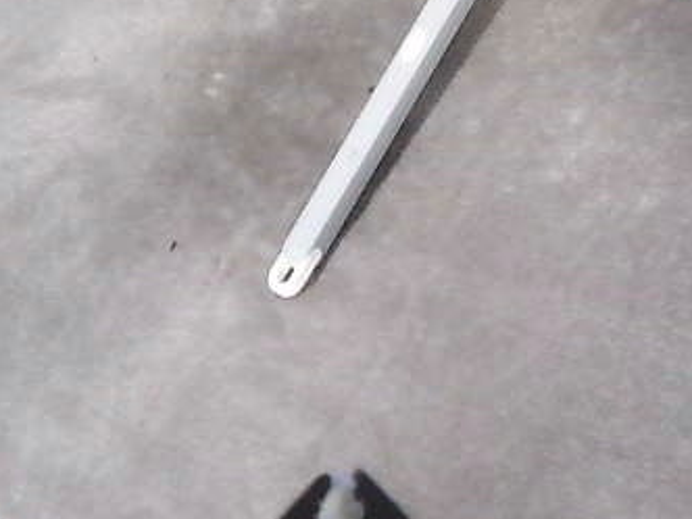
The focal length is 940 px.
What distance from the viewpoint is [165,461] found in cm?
39.0

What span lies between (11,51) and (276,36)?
0.749 feet

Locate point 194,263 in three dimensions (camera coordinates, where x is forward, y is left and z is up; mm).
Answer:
(440, 71, -2)

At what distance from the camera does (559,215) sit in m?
0.355

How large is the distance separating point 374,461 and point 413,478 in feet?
0.058

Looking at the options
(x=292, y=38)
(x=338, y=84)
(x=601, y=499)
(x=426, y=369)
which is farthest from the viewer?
(x=292, y=38)

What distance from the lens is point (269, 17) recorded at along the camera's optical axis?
50.4 centimetres

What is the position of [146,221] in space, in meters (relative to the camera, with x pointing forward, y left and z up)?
(0.473, 0.100, 0.019)

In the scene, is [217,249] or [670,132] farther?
[217,249]

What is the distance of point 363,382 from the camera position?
360 mm

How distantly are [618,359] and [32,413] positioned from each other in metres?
0.276

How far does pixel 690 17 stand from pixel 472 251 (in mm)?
123

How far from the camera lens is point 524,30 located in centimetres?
41.0

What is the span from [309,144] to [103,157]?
0.139m

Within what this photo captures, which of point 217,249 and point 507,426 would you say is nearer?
point 507,426

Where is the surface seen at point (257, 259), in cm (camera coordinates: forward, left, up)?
(42.1, 4.0, 0.0)

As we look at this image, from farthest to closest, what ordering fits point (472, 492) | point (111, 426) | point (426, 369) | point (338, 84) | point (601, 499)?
point (338, 84) → point (111, 426) → point (426, 369) → point (472, 492) → point (601, 499)

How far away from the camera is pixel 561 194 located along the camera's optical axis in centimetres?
35.9

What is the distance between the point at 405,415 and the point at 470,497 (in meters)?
0.041

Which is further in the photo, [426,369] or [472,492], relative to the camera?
[426,369]

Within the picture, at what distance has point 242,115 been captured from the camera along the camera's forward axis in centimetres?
47.6

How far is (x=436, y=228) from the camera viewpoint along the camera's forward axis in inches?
14.97

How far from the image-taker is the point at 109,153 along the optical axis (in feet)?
1.698
